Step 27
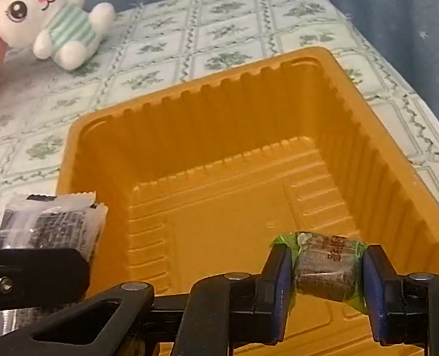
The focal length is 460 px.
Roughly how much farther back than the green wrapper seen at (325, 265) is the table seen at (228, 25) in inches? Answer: 18.1 inches
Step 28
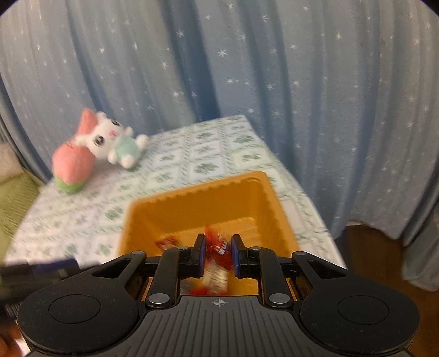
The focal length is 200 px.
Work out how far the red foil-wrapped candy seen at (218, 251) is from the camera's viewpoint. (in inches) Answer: 5.3 inches
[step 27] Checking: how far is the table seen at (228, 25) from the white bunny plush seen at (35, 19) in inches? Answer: 10.2 inches
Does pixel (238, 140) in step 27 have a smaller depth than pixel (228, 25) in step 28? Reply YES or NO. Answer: YES
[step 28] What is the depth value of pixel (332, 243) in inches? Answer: 9.8 inches
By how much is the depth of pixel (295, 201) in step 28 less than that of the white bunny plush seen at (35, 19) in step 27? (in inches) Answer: 9.3 inches
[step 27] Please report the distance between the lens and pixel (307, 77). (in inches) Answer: 14.0 inches
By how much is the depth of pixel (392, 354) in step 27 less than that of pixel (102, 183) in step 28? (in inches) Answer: 11.0 inches
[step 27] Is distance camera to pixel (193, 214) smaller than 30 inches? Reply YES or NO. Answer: YES
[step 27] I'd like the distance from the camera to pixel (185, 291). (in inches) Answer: 11.7 inches
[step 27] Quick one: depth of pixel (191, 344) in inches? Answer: 2.9 inches
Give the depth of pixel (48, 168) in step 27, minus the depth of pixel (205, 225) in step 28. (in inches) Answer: 4.8 inches
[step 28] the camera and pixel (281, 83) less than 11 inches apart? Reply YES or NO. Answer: NO
